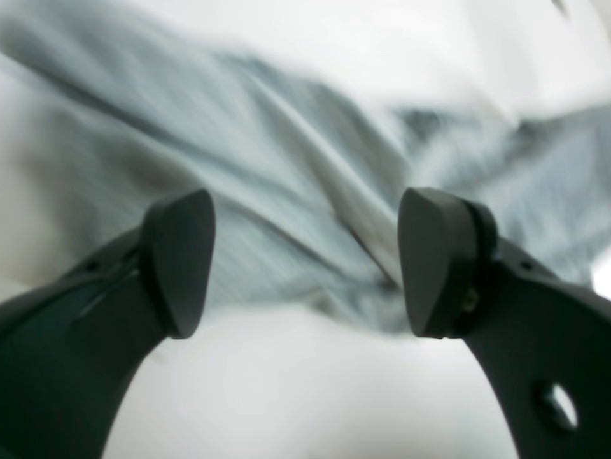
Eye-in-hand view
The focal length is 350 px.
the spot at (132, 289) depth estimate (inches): 3.0
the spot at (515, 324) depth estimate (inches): 2.8
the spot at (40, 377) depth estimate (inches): 2.2
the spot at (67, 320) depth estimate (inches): 2.4
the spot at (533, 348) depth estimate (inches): 2.6
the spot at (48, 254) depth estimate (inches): 6.2
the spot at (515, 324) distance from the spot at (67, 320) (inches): 3.4
